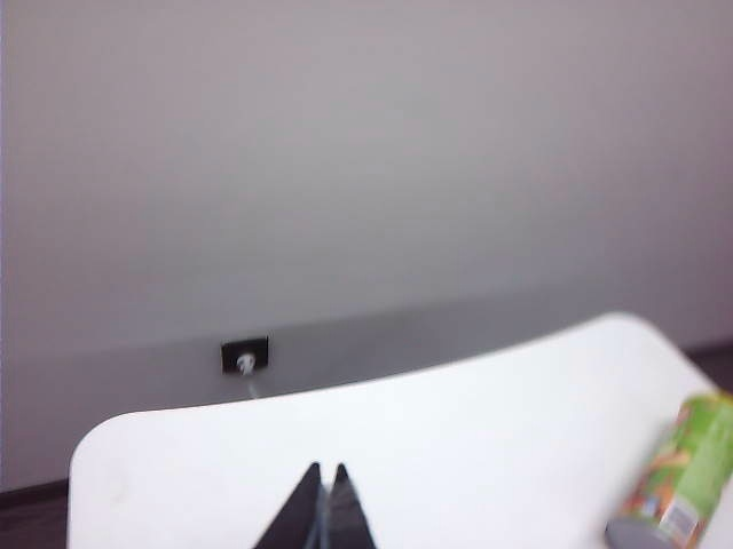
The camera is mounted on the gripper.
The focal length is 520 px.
Where in the image can you see a dark wall socket?
Answer: (244, 355)
